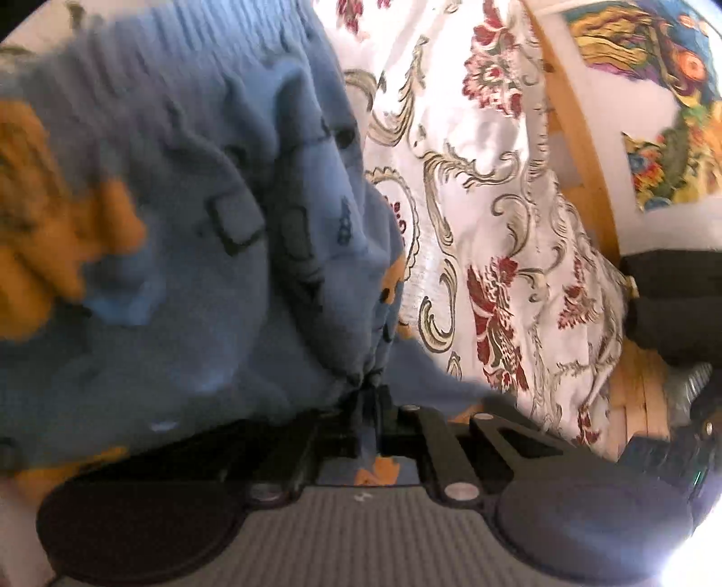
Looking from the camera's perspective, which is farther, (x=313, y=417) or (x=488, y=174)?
(x=488, y=174)

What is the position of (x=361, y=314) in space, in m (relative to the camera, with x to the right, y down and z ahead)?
(-0.001, 0.000, 0.110)

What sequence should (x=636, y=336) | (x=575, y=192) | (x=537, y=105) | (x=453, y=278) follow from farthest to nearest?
(x=575, y=192) → (x=636, y=336) → (x=537, y=105) → (x=453, y=278)

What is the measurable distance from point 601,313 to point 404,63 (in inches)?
22.24

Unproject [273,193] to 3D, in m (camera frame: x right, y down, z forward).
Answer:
(-0.023, -0.031, 0.081)

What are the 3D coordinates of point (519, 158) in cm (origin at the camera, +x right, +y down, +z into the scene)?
(15.8, -15.7, 28.9)

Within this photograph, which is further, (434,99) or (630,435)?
(630,435)

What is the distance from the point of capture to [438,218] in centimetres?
23.4

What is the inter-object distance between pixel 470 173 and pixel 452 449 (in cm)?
27.8

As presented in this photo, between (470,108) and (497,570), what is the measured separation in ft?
1.057

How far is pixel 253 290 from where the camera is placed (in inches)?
3.07

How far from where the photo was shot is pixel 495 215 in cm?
31.9

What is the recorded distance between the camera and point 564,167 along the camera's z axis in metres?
0.545

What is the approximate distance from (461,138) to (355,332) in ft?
0.790

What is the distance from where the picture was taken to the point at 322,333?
0.339ft

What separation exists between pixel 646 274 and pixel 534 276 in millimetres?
444

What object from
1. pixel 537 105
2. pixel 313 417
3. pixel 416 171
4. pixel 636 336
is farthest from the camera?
pixel 636 336

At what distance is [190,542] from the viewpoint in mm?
41

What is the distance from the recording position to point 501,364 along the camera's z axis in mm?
288

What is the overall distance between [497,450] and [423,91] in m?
0.255

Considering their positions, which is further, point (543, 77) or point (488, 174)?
point (543, 77)

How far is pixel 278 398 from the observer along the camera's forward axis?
0.097 m

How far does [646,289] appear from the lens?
51.4cm
